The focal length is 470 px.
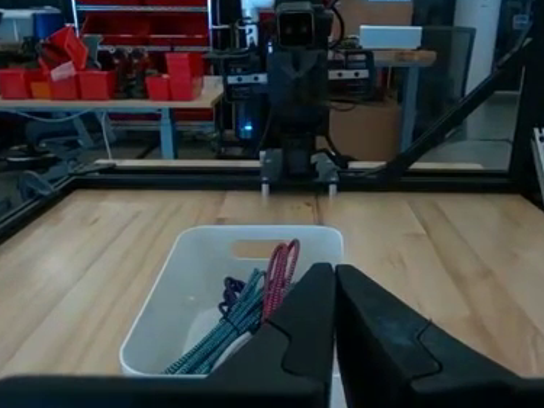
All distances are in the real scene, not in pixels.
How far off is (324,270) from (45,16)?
14.401 feet

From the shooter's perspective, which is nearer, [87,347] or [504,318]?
[87,347]

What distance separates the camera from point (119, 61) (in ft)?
7.49

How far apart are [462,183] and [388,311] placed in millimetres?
737

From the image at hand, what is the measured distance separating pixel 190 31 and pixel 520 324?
4.11 m

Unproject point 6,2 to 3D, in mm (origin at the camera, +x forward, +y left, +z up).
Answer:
(4445, 2437, 1855)

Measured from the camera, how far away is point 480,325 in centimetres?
40.6

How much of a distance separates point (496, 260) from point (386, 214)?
0.18 m

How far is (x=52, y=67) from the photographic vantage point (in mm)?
2263

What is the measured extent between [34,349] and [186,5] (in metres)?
4.16

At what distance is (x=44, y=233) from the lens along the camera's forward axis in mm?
621

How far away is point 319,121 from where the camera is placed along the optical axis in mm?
723

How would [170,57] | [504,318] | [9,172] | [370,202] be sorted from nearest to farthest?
[504,318] → [370,202] → [170,57] → [9,172]

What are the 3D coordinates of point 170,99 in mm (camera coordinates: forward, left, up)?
(2250, 476, 492)

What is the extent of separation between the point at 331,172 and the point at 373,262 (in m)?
0.26

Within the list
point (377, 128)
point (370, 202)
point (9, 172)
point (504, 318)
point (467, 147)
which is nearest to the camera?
point (504, 318)

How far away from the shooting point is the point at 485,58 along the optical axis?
4.12 meters

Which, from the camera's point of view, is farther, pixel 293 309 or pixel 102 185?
pixel 102 185

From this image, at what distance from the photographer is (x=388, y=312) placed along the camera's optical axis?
7.7cm

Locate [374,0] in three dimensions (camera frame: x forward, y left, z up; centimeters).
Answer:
(253.9, -56.4, 110.8)

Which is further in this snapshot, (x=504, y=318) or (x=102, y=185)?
(x=102, y=185)

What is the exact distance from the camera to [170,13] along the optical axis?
4.07 m

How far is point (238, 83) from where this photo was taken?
59.7cm
